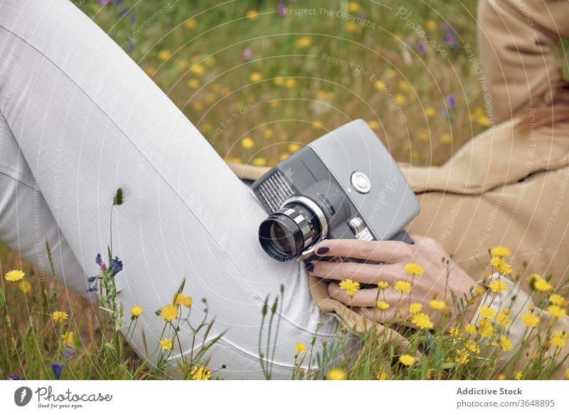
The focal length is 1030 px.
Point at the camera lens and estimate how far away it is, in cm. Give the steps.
Location: (292, 228)
Opposite edges: (264, 250), (319, 208)
Apparent size = √((319 − 264)² + (250 − 208)²) = 69 px
Real size ≈ 6.2 cm
Depth = focal length × real size / apparent size = 1030 × 6.2 / 69 = 92.6 cm
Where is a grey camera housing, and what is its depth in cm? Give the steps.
Location: (346, 185)
Opposite edges: (272, 168), (418, 205)
Apparent size = √((418 − 272)² + (205 − 168)²) = 151 px
Real size ≈ 14.2 cm
Depth = focal length × real size / apparent size = 1030 × 14.2 / 151 = 96.9 cm
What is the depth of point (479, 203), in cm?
105.9
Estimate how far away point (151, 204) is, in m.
0.902
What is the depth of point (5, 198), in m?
0.914
